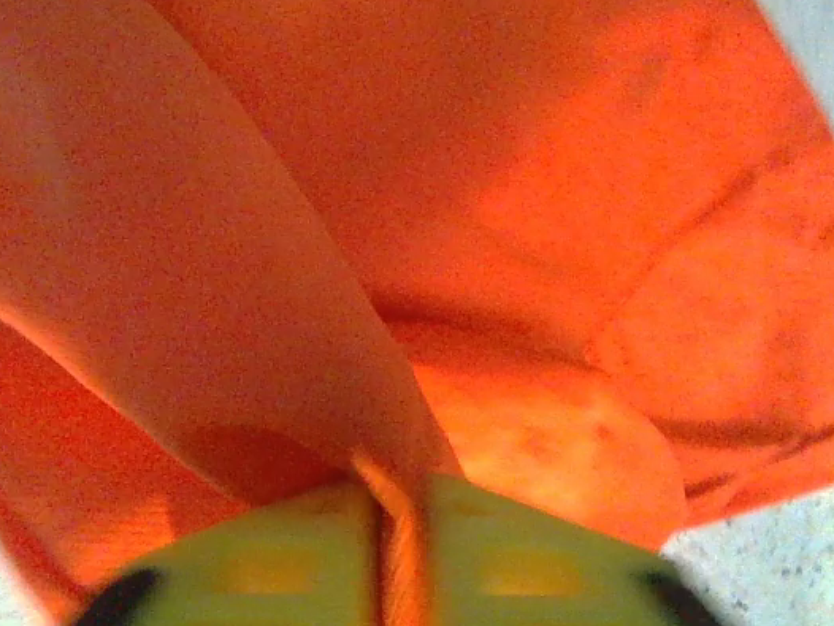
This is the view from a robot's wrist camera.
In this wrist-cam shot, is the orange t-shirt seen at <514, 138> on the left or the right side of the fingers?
Hmm, right.
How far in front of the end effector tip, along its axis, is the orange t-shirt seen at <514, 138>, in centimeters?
Roughly 17.3 cm.
